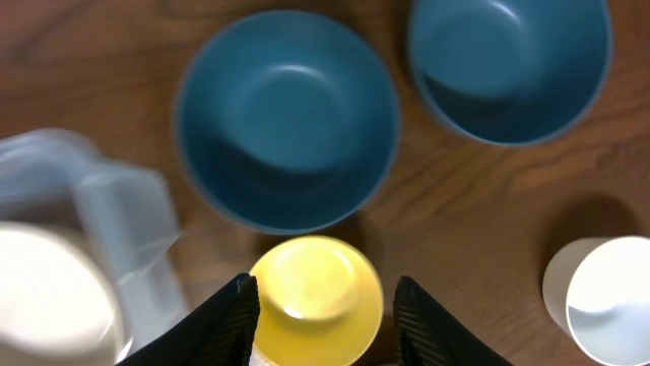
1. L/R offset to the blue bowl at (287, 110) from the tips?
A. right by 3.4 cm B. left by 3.4 cm
B
2. Measured only along the gripper's pointing direction, how far away from the fingertips is the blue bowl at (287, 110)?
A. 47.1 cm B. 12.6 cm C. 24.3 cm
C
3. whats the distance to the round yellow bowl at (319, 286) from the gripper fingers
A. 23.8 cm B. 34.3 cm
A
4. Where is the blue bowl at (287, 110) vertically relative to where my hand is pointing, in the wrist camera image?
Up by 0.2 cm
